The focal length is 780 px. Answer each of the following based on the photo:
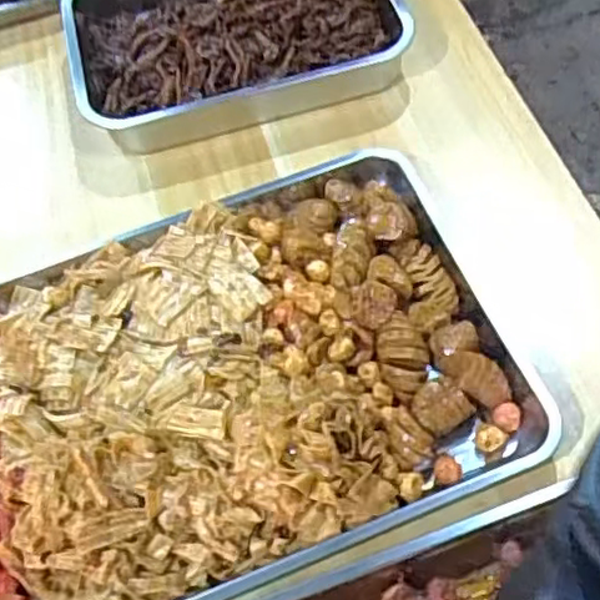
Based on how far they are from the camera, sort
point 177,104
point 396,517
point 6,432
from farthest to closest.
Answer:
point 177,104, point 6,432, point 396,517

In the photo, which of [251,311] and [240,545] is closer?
[240,545]

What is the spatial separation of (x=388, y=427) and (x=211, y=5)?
0.596 metres

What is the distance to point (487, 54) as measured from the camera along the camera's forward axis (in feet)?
3.181

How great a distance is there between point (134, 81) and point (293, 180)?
249 millimetres

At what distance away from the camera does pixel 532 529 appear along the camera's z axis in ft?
2.015

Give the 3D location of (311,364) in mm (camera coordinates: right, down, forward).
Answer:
(12, 61, 724)

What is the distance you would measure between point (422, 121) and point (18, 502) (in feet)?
1.967

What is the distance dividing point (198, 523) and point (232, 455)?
6.0 cm

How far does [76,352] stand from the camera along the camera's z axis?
743 millimetres

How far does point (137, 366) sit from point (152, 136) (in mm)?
336

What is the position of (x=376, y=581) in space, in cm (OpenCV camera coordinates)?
(6.2, 22.8, 61.4)

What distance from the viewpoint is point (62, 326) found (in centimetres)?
76.1

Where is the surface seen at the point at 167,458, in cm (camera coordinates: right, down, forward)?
(-11.1, 13.6, 67.2)

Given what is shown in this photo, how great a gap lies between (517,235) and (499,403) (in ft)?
0.681

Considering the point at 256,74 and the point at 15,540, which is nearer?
the point at 15,540

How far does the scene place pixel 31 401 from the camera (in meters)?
0.728

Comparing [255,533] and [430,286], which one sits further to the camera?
[430,286]

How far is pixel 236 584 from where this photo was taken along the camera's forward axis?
61.1 centimetres

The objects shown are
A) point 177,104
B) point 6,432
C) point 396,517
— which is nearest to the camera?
point 396,517

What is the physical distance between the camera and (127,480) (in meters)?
0.654

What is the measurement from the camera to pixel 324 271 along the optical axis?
30.57 inches

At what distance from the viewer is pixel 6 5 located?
1.088 meters
